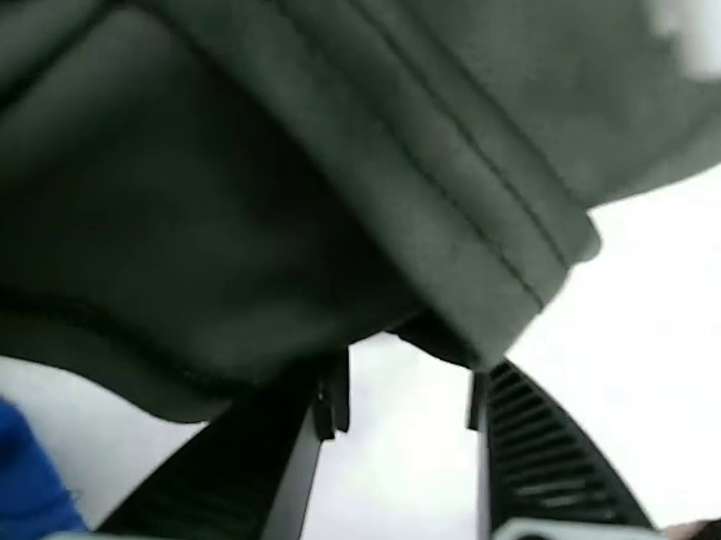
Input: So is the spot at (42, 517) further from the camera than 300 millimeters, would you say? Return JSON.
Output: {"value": false}
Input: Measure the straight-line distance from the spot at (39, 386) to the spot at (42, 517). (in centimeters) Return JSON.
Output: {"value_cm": 2.8}
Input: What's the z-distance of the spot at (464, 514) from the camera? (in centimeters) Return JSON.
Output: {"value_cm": 17.7}
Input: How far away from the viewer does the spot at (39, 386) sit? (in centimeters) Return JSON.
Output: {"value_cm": 12.6}
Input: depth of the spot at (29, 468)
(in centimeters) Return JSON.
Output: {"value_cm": 12.6}
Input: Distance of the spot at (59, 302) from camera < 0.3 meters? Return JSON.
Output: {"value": true}
